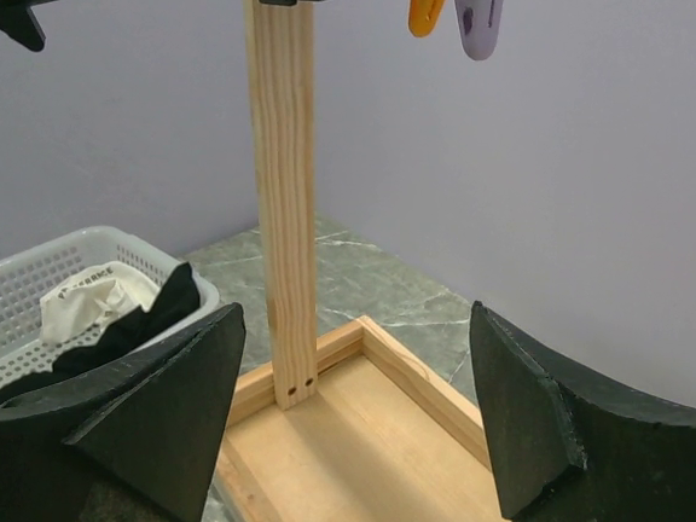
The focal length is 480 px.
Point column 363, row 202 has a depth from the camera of 809 mm.
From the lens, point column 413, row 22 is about 265 mm away.
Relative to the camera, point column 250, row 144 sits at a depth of 805 mm.
